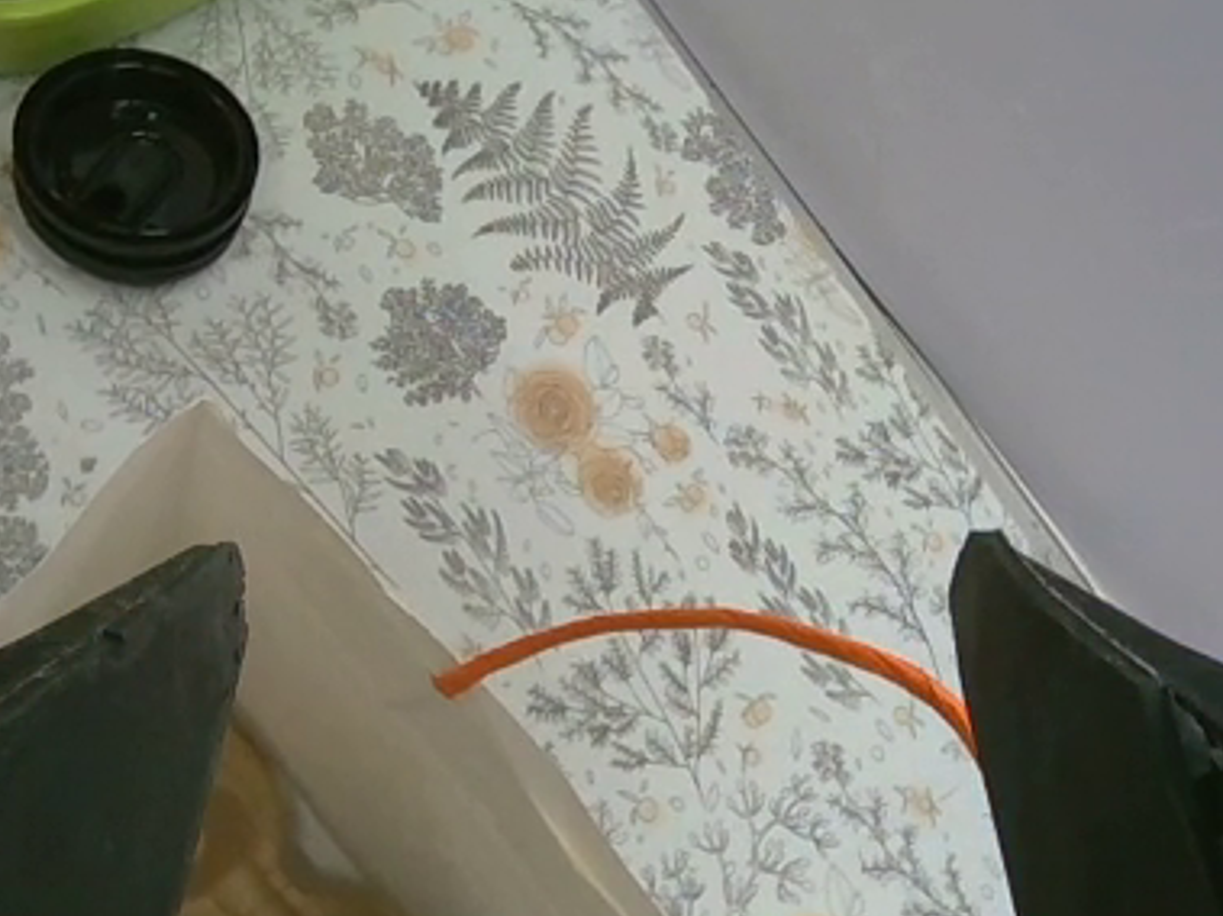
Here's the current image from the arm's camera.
How wide do my fingers need to spread to hold the lid at column 133, row 140, in mm?

88 mm

